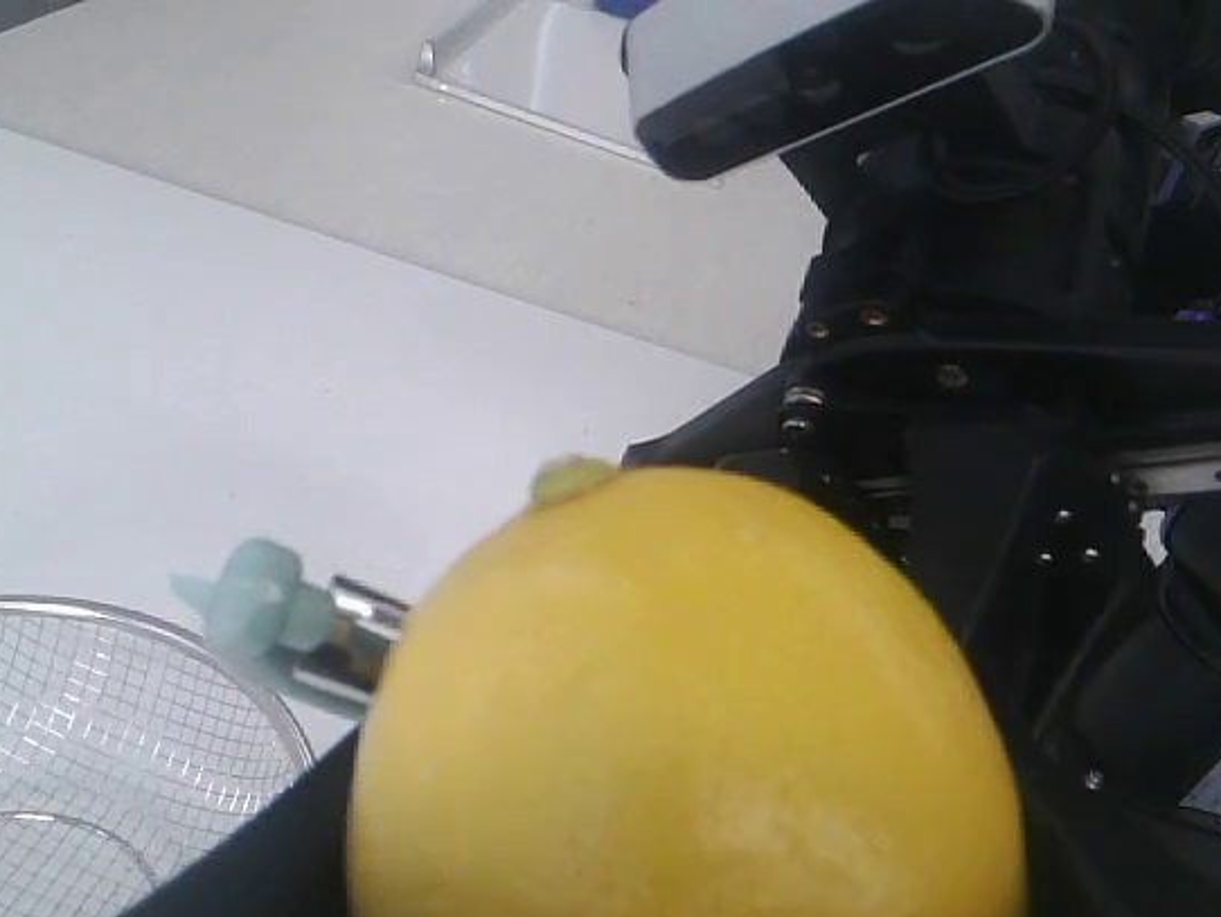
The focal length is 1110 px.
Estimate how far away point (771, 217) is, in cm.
100.2
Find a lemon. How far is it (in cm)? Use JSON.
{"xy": [685, 778], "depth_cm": 7.6}
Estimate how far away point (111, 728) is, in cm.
37.3
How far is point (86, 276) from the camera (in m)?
0.657
